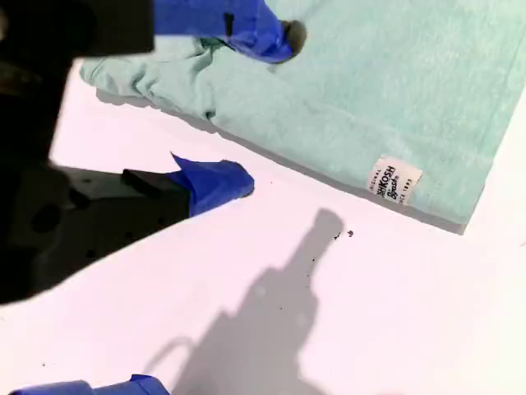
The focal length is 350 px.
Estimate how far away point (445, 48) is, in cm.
16.9
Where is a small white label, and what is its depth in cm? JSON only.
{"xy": [393, 178], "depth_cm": 16.0}
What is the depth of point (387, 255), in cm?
15.8
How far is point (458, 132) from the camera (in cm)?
15.8
